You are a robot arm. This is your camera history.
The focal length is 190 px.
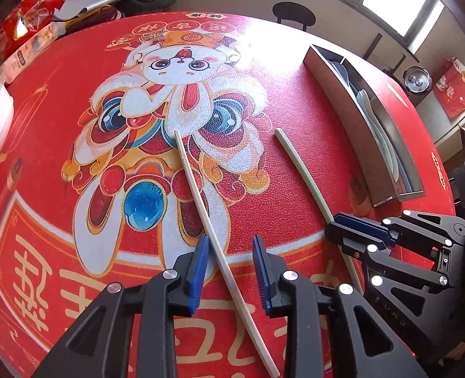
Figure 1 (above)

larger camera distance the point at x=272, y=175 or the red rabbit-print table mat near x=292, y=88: The red rabbit-print table mat near x=292, y=88
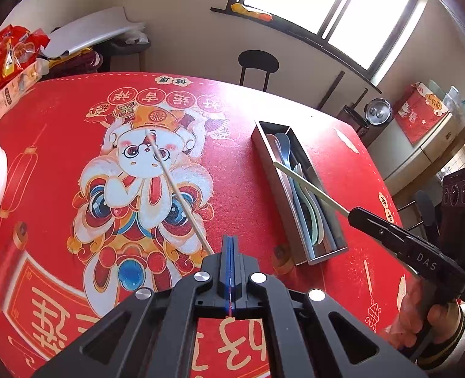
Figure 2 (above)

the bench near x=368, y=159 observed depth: 56.1 cm
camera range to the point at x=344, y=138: 56.1 cm
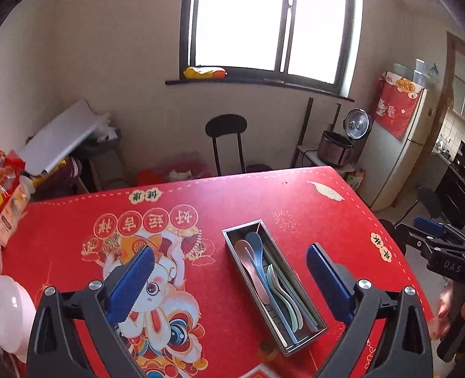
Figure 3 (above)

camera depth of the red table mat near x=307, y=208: 52.6 cm
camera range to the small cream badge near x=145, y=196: 50.5 cm
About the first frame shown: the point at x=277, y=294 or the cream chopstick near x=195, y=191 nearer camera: The point at x=277, y=294
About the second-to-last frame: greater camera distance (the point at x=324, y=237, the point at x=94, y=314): The point at x=324, y=237
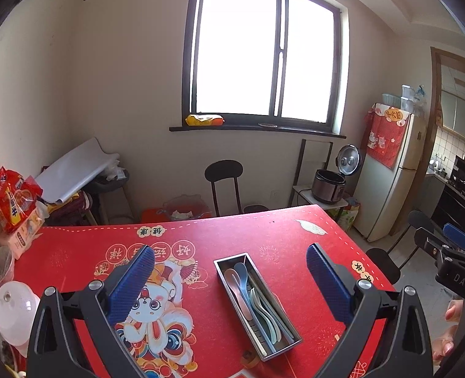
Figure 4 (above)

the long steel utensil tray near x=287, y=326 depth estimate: 31.3 cm
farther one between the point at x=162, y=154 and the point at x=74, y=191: The point at x=162, y=154
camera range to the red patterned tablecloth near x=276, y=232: 63.8 cm
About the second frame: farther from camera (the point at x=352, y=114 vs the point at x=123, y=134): The point at x=352, y=114
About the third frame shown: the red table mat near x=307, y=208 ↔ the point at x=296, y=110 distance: 104.8 cm
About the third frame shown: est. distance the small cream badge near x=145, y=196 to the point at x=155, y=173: 74.3 cm
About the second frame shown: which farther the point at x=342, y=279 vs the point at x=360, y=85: The point at x=360, y=85
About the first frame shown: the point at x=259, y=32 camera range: 29.7 cm
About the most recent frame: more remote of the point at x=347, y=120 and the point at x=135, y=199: The point at x=347, y=120
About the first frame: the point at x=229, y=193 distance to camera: 14.7 cm
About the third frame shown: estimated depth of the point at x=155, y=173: 118.9 cm
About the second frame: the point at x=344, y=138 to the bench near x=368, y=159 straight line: 12.6 cm
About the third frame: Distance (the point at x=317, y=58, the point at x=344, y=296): 173.5 cm
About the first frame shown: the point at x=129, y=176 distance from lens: 13.8 cm
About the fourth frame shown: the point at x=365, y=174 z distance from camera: 160.4 cm
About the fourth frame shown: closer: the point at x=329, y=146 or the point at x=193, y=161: The point at x=193, y=161
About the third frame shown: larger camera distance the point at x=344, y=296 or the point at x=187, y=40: The point at x=187, y=40
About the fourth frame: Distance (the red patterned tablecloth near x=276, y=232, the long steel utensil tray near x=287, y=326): 35.6 cm
